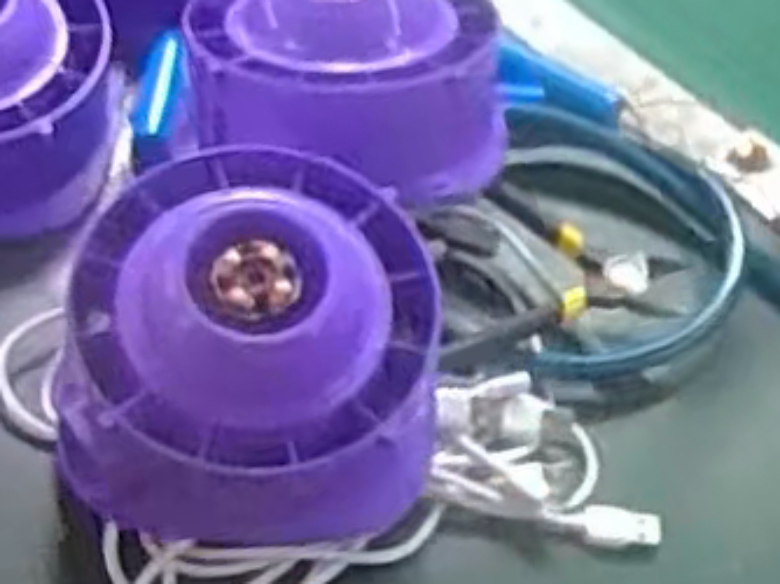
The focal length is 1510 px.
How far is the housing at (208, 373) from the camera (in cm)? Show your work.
Opposite edges: (246, 146), (246, 546)
Actual span: about 14.4 cm
Apparent span = 546 - 146 = 400 px
Distance from the camera = focal length * actual span / apparent span = 1510 * 14.4 / 400 = 54.4 cm
